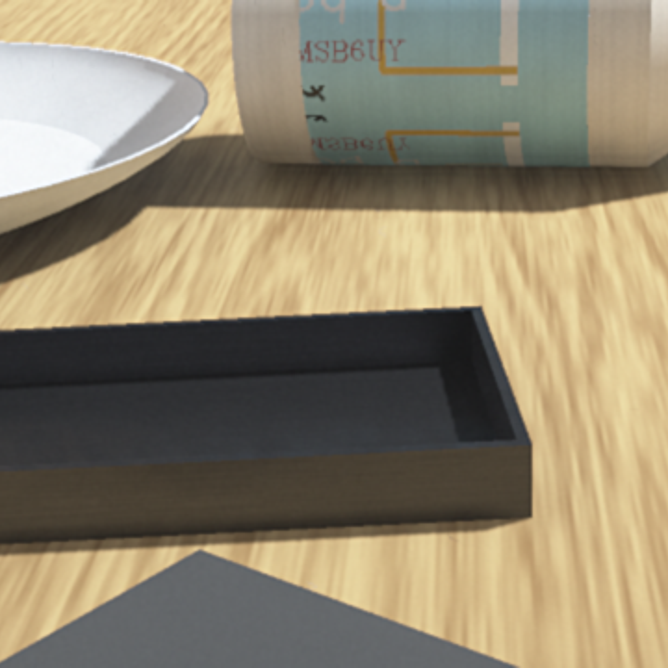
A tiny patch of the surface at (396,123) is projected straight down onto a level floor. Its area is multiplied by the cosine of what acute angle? Around 60°
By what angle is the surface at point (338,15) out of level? Around 73°
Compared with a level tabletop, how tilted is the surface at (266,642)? Around 0°
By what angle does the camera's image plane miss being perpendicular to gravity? Around 69°
